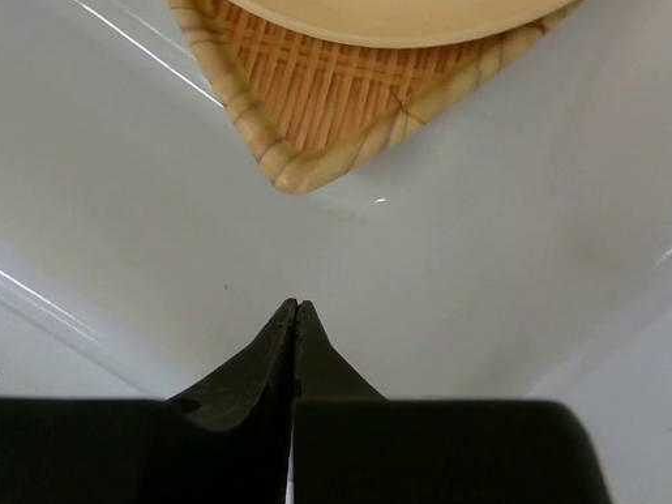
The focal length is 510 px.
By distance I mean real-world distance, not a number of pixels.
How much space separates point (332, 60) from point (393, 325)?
0.14m

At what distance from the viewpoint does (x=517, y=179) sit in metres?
0.23

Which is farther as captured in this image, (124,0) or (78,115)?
(78,115)

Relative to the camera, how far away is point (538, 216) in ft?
0.77

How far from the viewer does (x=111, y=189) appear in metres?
0.24

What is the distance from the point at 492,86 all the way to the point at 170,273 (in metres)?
0.18

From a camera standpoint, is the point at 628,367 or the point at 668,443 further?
the point at 668,443

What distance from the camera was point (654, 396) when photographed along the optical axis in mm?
276

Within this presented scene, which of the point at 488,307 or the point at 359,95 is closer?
the point at 359,95

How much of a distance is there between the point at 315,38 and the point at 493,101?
0.09m

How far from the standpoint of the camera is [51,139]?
232 mm

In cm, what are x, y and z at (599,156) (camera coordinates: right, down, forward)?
(11.2, -4.1, 22.0)

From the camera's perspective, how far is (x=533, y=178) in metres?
0.23

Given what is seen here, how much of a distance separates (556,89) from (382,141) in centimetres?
9.2

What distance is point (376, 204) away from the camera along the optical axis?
23.7 cm

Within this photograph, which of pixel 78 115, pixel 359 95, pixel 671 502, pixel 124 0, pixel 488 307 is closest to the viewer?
pixel 359 95

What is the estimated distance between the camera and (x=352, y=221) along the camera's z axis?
9.51 inches

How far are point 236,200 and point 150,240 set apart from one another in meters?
0.05

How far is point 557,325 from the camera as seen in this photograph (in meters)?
0.26

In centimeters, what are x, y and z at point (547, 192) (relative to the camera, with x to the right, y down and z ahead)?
(9.4, -2.6, 22.9)

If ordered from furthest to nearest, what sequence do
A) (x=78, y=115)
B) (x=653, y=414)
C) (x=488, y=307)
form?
(x=653, y=414) → (x=488, y=307) → (x=78, y=115)

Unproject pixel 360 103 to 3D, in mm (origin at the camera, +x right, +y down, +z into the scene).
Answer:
(8, -49, 169)

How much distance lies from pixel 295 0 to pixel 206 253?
0.14 metres
